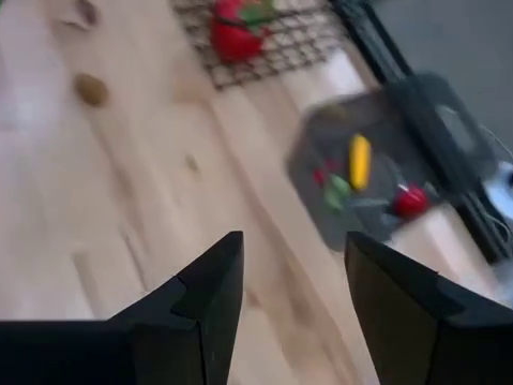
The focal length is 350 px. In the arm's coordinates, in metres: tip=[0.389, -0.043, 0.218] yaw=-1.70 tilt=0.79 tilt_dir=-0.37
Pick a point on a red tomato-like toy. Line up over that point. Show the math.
Red tomato-like toy: pixel (237, 41)
Where the gripper would land: (221, 308)
Error right in the picture ≈ -0.007 m, after correcting for the viewing angle (in raw pixels, the point is right of the landing spot)
Error up in the picture ≈ 0.260 m
Picture right, in the arm's axes = (cos(yaw), sin(yaw)) = (cos(-1.70), sin(-1.70)) = (-0.129, -0.992)
Picture up, in the arm's axes = (-sin(yaw), cos(yaw)) = (0.992, -0.129)
Move = error right × picture right + error up × picture up = -0.007 × (-0.129, -0.992) + 0.260 × (0.992, -0.129) = (0.259, -0.027) m
New position = tip + move = (0.389, -0.043) + (0.259, -0.027) = (0.648, -0.070) m
Length of the move = √(0.259² + (-0.027)²) = 0.260 m
Lined up before moving (within 0.02 m)? 0.260 ≥ 0.02, so no
